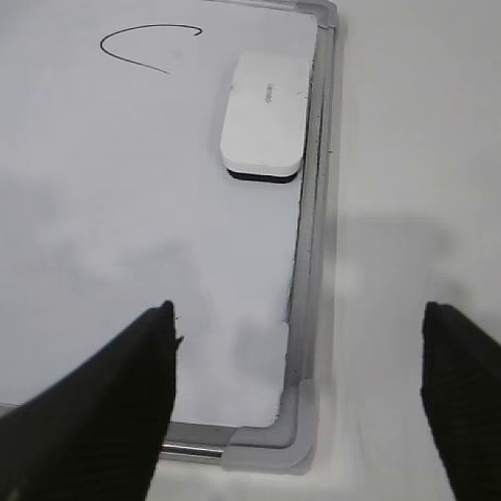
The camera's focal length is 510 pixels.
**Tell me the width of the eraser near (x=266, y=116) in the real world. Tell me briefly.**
Around 6.1 cm, I'd say.

